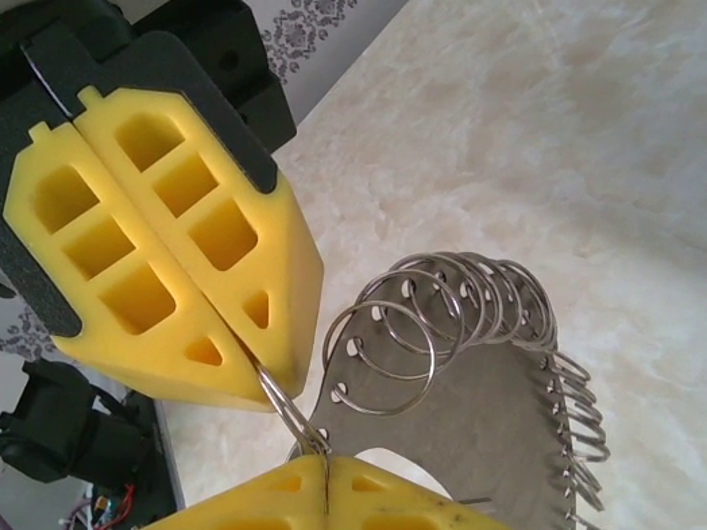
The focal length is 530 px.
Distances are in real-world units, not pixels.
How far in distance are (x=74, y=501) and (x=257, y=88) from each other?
0.57 m

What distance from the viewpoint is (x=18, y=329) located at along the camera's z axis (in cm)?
71.2

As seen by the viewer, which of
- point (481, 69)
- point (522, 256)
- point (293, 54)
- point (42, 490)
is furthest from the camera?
point (293, 54)

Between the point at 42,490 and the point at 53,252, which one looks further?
the point at 42,490

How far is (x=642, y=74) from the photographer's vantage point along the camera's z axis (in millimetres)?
392

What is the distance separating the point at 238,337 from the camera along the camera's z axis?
0.309 feet

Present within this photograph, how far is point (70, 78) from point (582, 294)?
0.979ft

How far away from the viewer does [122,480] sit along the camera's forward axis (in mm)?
474

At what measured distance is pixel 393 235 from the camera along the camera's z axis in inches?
18.30

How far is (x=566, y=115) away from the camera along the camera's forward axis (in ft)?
1.37

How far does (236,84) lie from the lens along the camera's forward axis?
0.14 meters

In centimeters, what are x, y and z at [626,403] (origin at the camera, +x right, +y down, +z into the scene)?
(13.8, 7.0, 27.2)

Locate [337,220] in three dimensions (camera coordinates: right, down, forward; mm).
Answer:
(-16, -44, 535)

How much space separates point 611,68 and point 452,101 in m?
0.15

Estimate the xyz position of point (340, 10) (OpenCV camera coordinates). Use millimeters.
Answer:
(-19, -352, 743)

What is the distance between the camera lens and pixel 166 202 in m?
0.10

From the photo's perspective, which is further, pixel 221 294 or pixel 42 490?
pixel 42 490

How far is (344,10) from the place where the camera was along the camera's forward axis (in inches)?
29.37

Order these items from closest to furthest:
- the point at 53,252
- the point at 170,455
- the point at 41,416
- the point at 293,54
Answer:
1. the point at 53,252
2. the point at 41,416
3. the point at 170,455
4. the point at 293,54

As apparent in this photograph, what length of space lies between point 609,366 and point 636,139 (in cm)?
16.4

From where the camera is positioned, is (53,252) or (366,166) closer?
(53,252)

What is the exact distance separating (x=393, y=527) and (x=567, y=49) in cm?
47.9

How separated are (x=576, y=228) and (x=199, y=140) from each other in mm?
307
